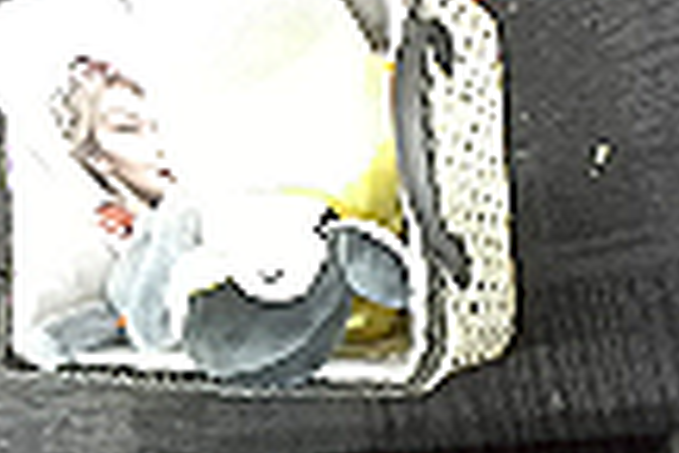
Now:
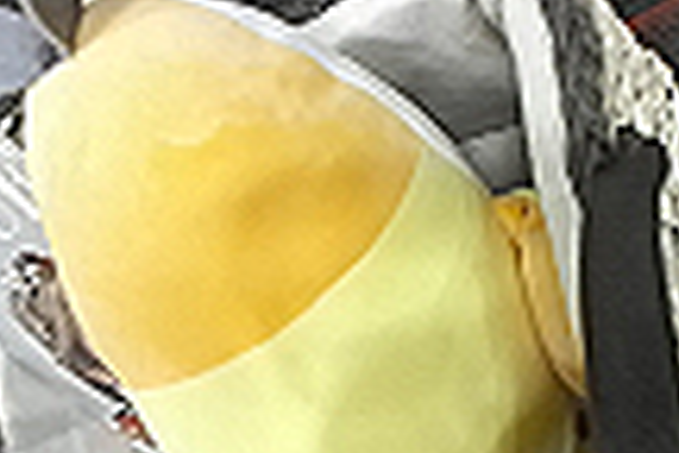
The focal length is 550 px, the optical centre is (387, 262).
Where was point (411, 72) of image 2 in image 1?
out of view
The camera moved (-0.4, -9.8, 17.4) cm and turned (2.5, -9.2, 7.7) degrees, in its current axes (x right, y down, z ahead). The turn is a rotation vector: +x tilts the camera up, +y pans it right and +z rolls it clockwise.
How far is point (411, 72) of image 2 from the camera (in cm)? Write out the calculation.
In image 1: out of view, so can't triangulate
Estimated depth ~ 20.5 cm
